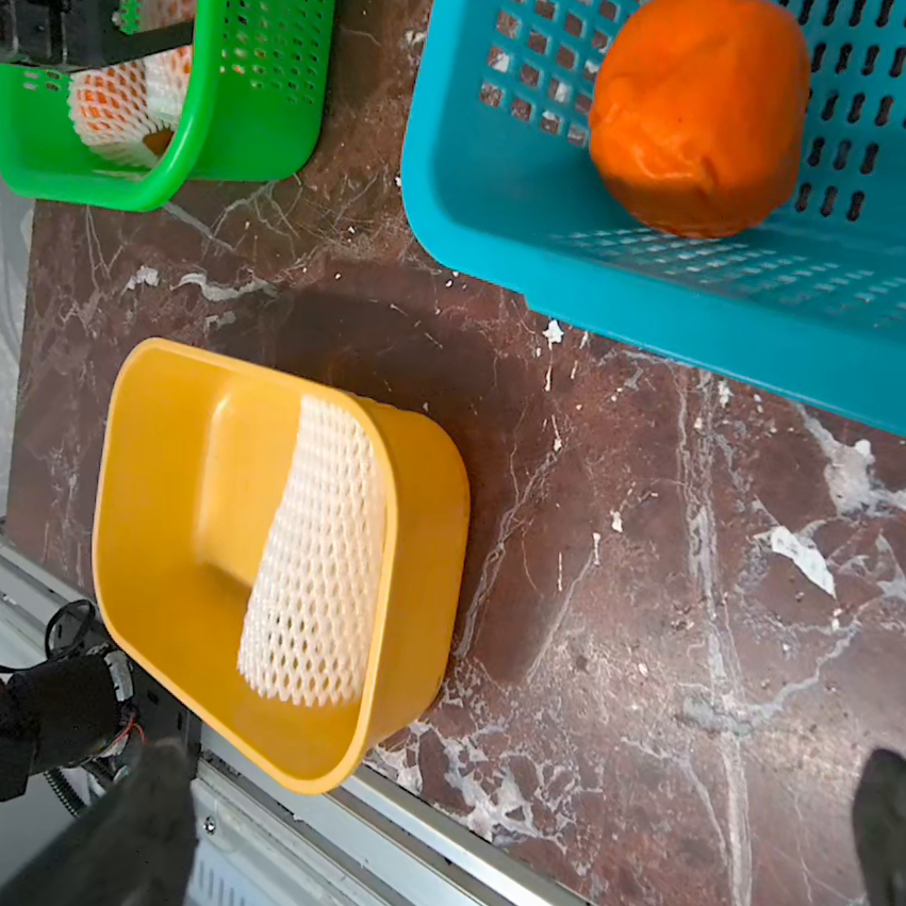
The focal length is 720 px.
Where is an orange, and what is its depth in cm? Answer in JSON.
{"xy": [699, 103], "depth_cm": 21.0}
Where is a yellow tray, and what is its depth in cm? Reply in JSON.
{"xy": [202, 413], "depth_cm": 44.8}
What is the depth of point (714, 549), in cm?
27.4
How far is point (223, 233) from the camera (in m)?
0.478
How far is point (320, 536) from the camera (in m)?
0.334
